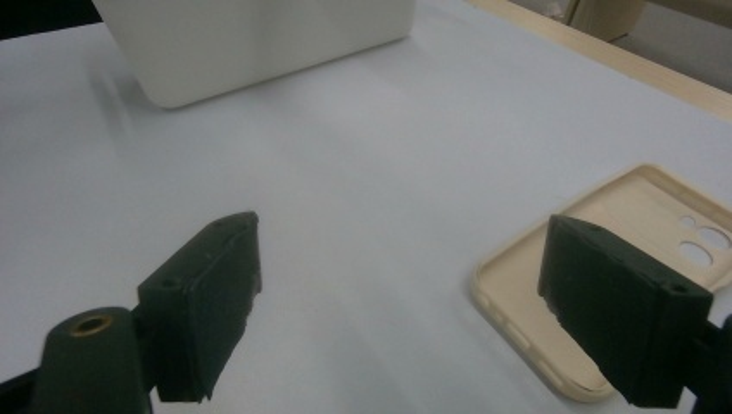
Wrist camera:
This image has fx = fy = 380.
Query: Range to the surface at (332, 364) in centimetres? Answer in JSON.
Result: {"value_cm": 18}
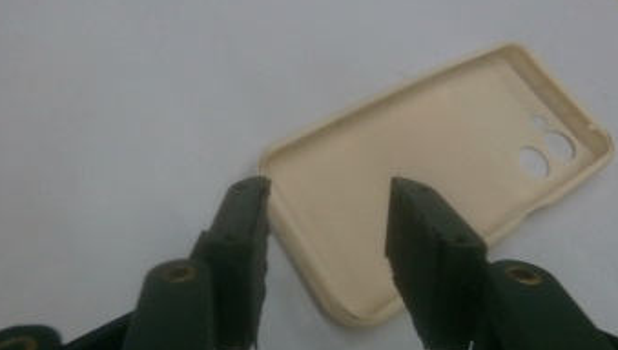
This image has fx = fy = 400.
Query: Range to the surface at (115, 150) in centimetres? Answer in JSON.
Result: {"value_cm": 16}
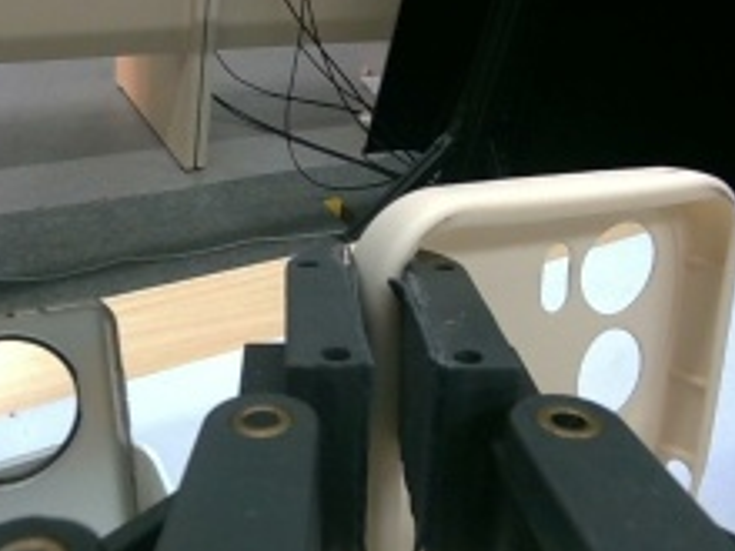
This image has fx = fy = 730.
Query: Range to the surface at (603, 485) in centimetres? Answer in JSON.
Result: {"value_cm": 6}
